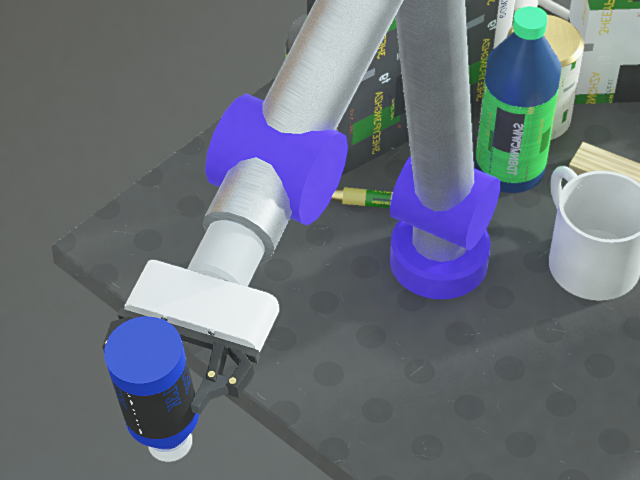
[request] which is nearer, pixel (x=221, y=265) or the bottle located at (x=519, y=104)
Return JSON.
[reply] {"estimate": "pixel (x=221, y=265)"}
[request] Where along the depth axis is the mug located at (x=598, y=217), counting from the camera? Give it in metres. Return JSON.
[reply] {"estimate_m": 1.68}
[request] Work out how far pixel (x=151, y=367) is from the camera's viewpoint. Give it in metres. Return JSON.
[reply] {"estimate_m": 1.10}
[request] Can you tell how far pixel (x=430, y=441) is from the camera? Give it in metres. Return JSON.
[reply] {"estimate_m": 1.54}
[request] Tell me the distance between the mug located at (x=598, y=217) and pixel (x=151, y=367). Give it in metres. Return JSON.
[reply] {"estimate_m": 0.70}
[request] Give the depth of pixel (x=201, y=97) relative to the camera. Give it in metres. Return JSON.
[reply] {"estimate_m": 2.68}
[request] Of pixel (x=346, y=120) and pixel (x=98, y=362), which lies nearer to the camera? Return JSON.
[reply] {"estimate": "pixel (x=346, y=120)"}
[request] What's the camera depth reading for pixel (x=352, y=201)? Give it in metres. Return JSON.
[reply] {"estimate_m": 1.71}
